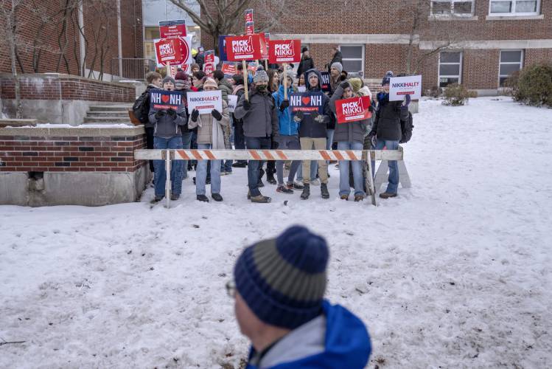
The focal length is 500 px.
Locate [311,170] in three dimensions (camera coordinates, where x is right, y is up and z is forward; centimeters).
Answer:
(67, 26, 953)

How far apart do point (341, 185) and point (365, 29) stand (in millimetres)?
19160

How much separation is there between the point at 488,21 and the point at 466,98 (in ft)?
26.9

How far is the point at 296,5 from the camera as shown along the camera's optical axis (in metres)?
24.6

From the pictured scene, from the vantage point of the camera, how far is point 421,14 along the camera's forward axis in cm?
2344

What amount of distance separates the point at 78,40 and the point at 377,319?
2005cm

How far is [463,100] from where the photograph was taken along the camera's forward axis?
19.9 meters

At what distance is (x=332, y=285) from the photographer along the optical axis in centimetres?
515

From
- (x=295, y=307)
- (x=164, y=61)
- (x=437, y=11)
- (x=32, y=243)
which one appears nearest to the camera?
(x=295, y=307)

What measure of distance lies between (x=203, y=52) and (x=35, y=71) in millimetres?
5194

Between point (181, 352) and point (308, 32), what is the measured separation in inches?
915

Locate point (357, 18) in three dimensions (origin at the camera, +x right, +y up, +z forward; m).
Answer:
(4.13, 8.39, 25.28)

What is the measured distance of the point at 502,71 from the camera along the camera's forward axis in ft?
86.7

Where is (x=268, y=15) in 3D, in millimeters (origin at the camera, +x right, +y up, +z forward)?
(-309, 7071, 21031)

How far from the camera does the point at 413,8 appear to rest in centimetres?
2373

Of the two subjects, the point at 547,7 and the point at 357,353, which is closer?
the point at 357,353

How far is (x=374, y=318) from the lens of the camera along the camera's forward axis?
14.8 ft

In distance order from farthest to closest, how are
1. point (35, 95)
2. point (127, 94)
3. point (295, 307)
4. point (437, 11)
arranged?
point (437, 11) > point (127, 94) > point (35, 95) > point (295, 307)

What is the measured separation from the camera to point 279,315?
1369 millimetres

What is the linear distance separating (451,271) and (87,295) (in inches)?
150

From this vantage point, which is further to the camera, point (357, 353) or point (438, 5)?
point (438, 5)

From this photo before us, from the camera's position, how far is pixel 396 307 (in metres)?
4.70

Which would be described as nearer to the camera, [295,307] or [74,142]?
[295,307]
